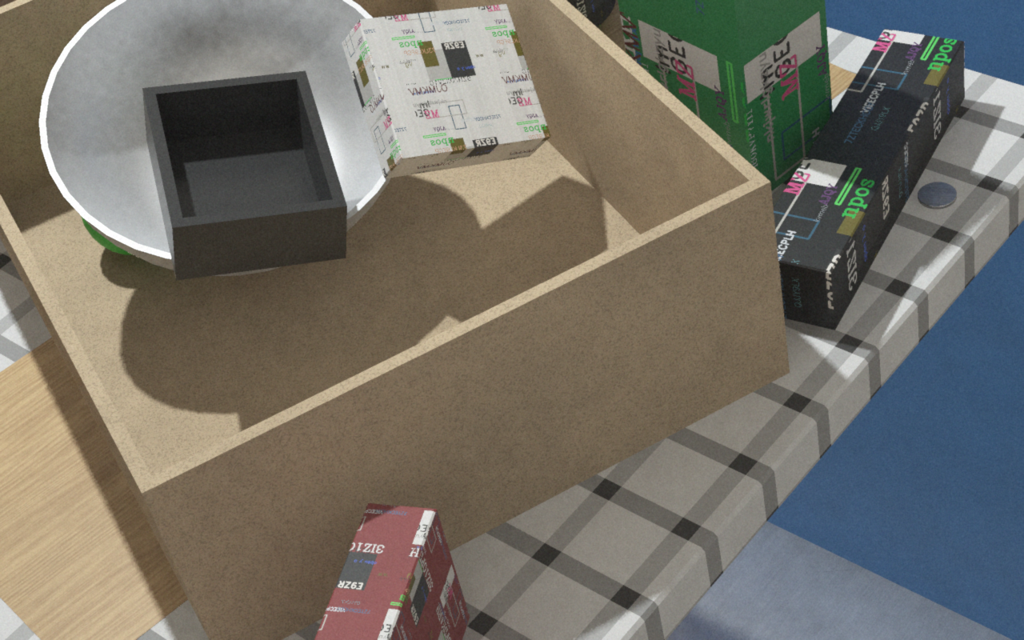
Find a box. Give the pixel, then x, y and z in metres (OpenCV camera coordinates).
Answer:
(864, 171), at (0.177, -0.074, 0.930)

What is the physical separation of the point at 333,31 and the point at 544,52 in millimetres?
118

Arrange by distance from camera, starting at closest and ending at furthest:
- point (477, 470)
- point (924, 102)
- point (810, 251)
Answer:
point (477, 470), point (810, 251), point (924, 102)

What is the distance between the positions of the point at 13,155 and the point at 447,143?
30.2cm

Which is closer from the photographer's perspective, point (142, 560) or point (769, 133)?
point (142, 560)

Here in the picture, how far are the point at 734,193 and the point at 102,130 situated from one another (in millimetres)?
371

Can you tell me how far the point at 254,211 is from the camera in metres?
0.873

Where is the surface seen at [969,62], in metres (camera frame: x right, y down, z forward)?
(0.338, -0.190, 1.373)

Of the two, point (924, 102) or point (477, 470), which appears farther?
point (924, 102)

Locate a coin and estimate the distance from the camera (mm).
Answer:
[937, 195], 963 mm

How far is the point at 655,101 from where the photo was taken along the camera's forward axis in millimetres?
874

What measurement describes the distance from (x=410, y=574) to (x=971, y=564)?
3.751 feet

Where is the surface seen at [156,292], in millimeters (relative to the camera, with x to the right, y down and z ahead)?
(-194, -15, 1015)

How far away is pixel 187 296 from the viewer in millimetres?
1008

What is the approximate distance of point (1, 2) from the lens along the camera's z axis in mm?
1283

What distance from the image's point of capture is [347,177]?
1000mm

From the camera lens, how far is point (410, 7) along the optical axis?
3.789 feet

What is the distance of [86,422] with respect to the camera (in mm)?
954

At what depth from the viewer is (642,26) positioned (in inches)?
38.19
